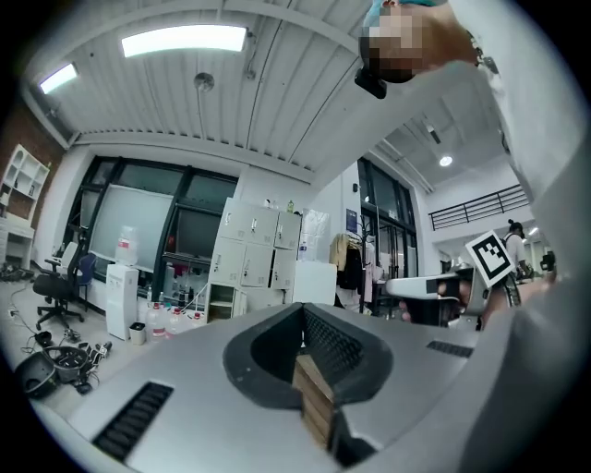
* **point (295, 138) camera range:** 69 in.
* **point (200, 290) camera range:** 71 in.
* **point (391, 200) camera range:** 171 in.
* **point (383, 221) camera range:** 148 in.
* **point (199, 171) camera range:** 78 in.
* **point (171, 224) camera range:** 64 in.
